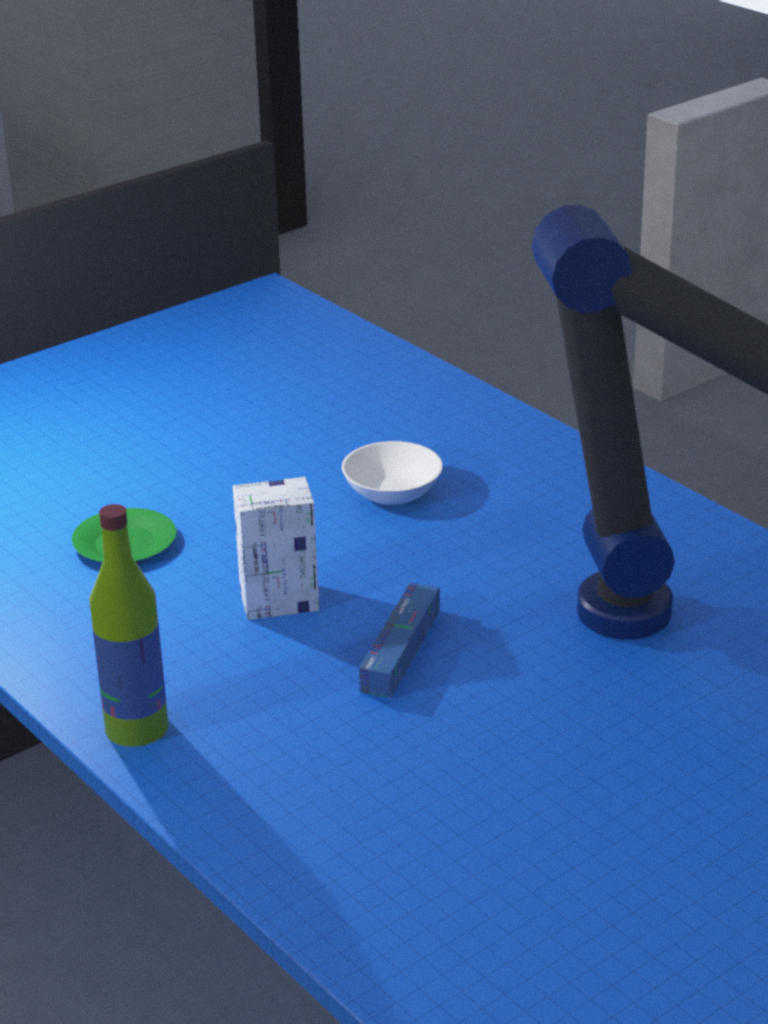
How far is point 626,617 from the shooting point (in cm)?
236.4

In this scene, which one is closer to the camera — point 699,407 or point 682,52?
point 699,407

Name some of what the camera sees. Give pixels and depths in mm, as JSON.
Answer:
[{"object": "bottle", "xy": [127, 640], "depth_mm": 2140}]

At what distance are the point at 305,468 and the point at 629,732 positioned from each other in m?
0.757

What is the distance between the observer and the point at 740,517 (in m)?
2.629

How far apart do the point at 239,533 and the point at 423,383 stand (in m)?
0.691

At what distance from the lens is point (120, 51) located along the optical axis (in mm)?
4642

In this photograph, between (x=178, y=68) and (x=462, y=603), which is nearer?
(x=462, y=603)

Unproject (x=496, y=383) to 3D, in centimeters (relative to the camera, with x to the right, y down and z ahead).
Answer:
(27.8, -31.8, 466.6)

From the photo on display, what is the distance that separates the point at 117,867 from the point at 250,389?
33.37 inches

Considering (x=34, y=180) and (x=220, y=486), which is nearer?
(x=220, y=486)

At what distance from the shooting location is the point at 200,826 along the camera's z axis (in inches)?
82.39

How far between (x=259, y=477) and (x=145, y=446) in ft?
0.668

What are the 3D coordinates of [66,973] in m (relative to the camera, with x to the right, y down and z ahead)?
(-0.499, 0.726, 2.968)

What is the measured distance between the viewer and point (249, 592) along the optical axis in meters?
2.416

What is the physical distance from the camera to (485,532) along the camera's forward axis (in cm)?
260.9

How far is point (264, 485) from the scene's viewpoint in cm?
240.7

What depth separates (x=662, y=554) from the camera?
2331 mm
